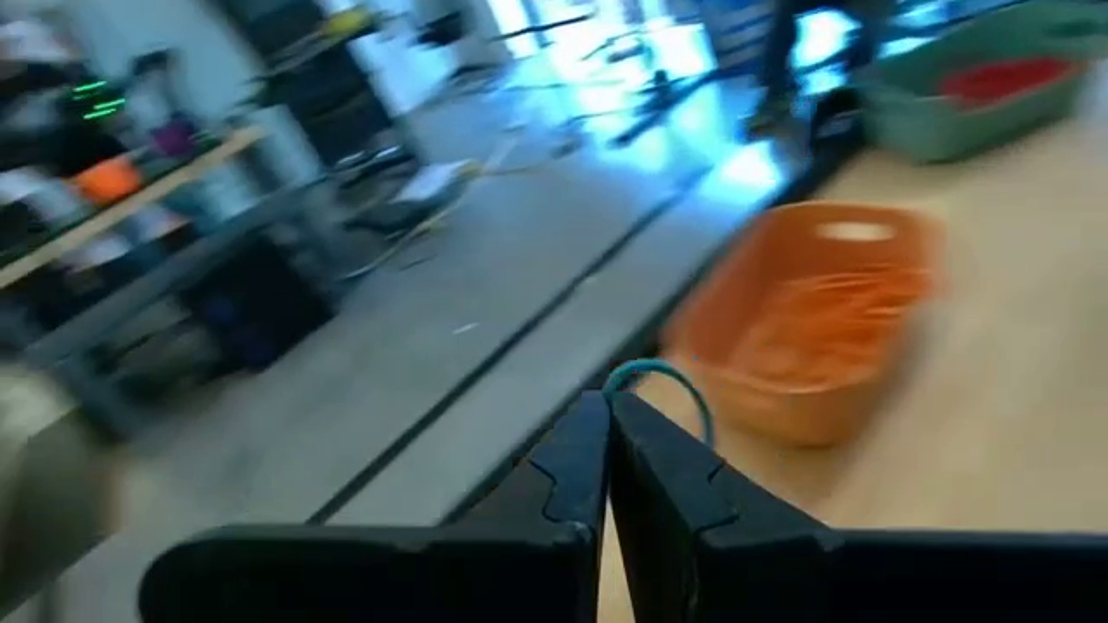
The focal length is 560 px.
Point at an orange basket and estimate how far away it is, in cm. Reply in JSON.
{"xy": [786, 331], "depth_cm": 34.6}
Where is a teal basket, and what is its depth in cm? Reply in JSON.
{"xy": [918, 123], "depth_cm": 41.9}
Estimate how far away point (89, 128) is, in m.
2.129
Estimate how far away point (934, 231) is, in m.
0.302
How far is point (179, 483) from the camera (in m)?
1.894
